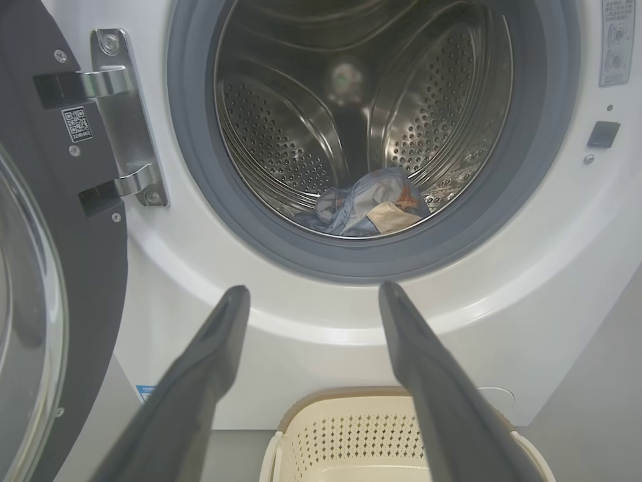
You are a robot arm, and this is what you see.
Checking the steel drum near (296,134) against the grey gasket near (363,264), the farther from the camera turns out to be the steel drum.
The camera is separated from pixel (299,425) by 41.7 centimeters.
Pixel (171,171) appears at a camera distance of 30.3 centimeters.
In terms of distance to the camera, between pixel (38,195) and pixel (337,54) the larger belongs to pixel (337,54).
